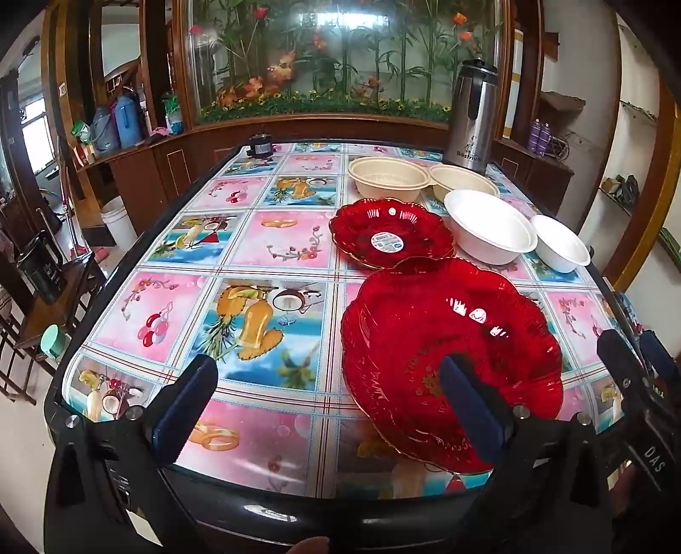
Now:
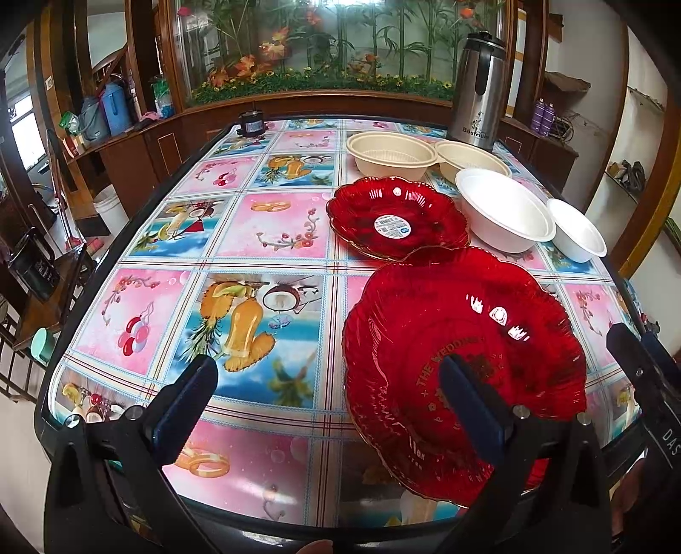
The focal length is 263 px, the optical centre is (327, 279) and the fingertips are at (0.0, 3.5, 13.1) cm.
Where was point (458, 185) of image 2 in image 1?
[446, 205]
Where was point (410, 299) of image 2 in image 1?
[399, 302]
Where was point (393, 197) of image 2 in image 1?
[389, 216]
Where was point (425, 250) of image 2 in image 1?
[412, 260]
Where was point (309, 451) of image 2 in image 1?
[310, 427]
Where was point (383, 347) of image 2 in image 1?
[375, 342]
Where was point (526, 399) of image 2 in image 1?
[506, 390]
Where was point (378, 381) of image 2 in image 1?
[371, 370]
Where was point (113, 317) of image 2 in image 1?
[133, 314]
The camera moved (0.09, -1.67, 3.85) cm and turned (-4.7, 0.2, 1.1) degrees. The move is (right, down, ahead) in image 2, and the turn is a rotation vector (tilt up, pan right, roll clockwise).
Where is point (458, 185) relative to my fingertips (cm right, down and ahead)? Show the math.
Same point in image 1: (446, 205)
Lens distortion: too large to triangulate
Estimated depth ≈ 27.1 cm
Right of the camera ≈ 15.6 cm
Down from the camera ≈ -11.2 cm
From the fingertips = (right, down, depth) - fingertips = (15.6, -11.2, 27.1) - (0.0, 3.5, 13.1) = (15.6, -14.7, 14.0) cm
Between the fingers? no
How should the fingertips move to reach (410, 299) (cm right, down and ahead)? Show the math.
Same point in image 1: (399, 302)
Lens distortion: small
With the camera's turn undone = (399, 302) rotated by (4.7, -0.2, -1.1) degrees = (398, 279)
Disparity in y = 279 - 299 = -20 px
Pixels from centre = 279 - 279 = 0 px
Depth = (focal length × move down - pixels from centre × move ahead) / disparity = (263 × (-1.67) - 0 × 3.85) / (-20) = (-439.21 - 0) / (-20) = -439.21 / (-20) = 22.0 cm
Right of the camera ≈ 7.2 cm
Down from the camera ≈ 1.7 cm
From the fingertips = (right, down, depth) - fingertips = (7.2, 1.7, 22.0) - (0.0, 3.5, 13.1) = (7.2, -1.8, 8.9) cm
Between the fingers? no
